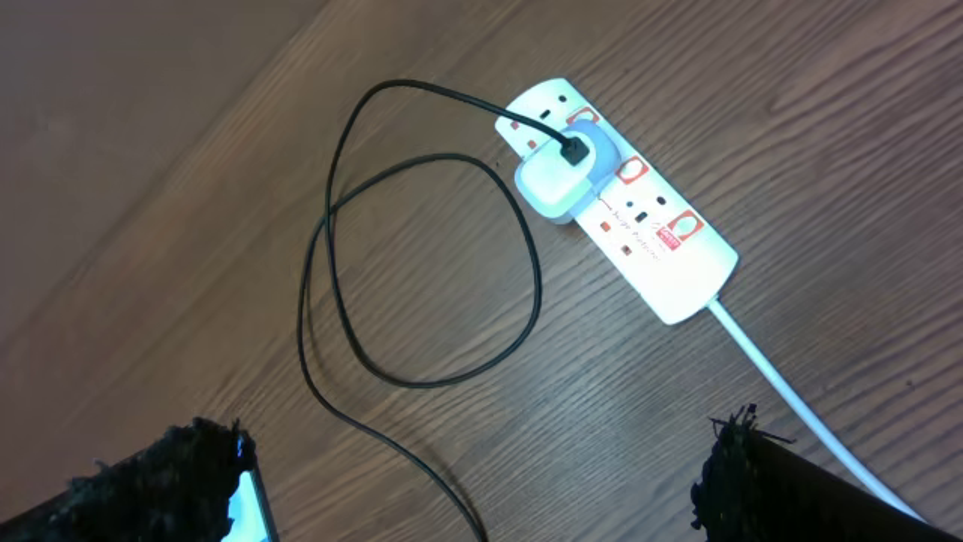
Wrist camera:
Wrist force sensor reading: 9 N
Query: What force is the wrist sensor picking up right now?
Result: The wrist force sensor reads 9 N.
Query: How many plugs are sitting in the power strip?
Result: Just one.
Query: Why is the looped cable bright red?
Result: The looped cable is actually black, not red.
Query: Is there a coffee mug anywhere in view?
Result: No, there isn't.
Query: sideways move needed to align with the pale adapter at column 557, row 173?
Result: 53 mm right
